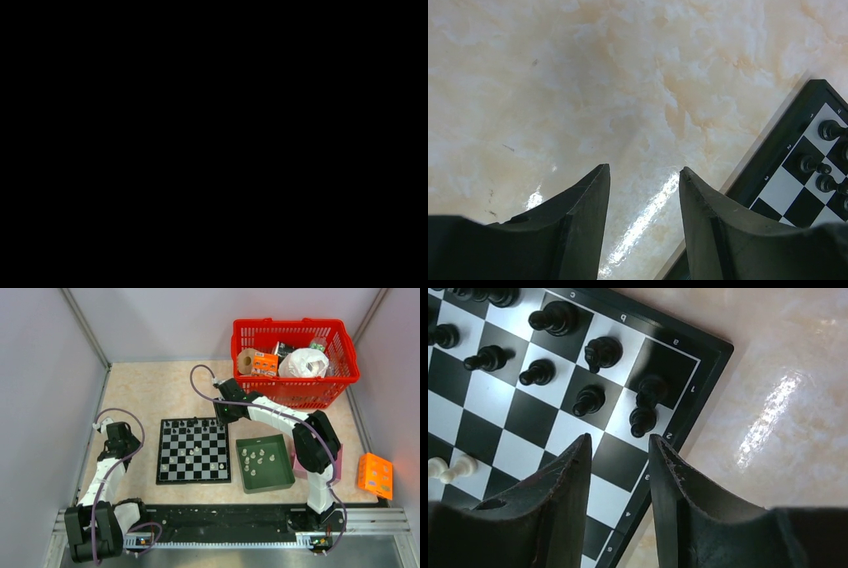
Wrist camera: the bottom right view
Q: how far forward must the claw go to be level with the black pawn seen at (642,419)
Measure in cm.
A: 2.9 centimeters
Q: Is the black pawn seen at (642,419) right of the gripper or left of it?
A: right
